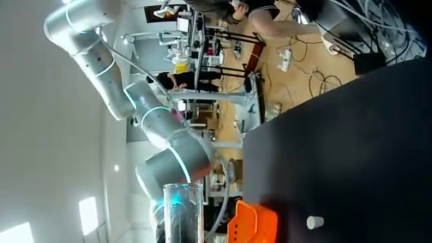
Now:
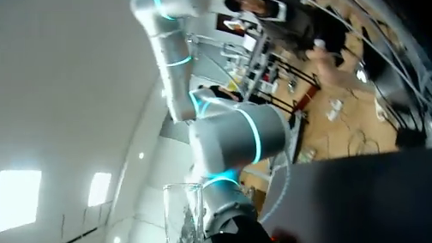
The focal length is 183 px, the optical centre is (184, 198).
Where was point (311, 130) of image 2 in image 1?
[269, 86]
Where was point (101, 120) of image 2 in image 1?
[66, 150]
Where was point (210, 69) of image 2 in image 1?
[154, 62]
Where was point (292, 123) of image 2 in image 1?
[249, 85]
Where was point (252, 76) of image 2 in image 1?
[195, 55]
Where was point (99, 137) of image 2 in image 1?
[70, 167]
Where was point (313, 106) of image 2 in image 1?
[263, 63]
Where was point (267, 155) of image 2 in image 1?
moved
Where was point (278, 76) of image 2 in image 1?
[221, 47]
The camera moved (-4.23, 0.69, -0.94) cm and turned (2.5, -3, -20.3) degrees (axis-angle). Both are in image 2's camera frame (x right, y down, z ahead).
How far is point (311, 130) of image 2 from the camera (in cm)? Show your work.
Same point in image 1: (269, 86)
Lens distortion: too large to triangulate
Estimated depth ≈ 155.6 cm
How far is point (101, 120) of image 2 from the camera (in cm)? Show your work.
Same point in image 1: (66, 150)
Lens distortion: too large to triangulate
Estimated depth ≈ 238.6 cm
